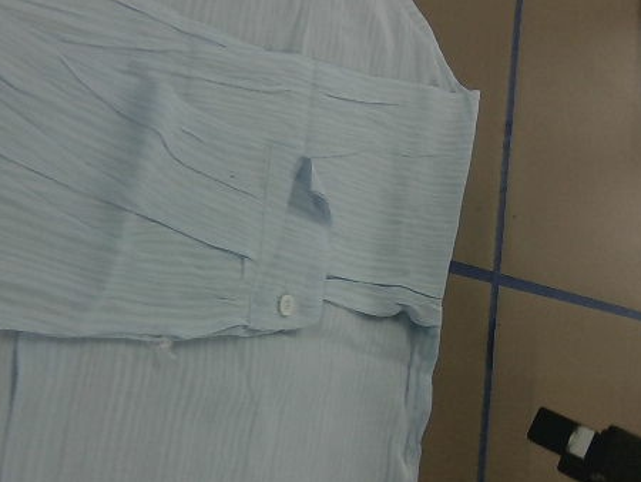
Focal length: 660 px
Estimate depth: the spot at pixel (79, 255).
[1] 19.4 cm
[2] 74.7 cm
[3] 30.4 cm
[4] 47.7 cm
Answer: [3] 30.4 cm
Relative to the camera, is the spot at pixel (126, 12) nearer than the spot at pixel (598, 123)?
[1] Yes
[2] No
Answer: [1] Yes
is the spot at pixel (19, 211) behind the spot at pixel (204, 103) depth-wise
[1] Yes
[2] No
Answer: [2] No
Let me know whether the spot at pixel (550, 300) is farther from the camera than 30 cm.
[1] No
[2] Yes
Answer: [2] Yes
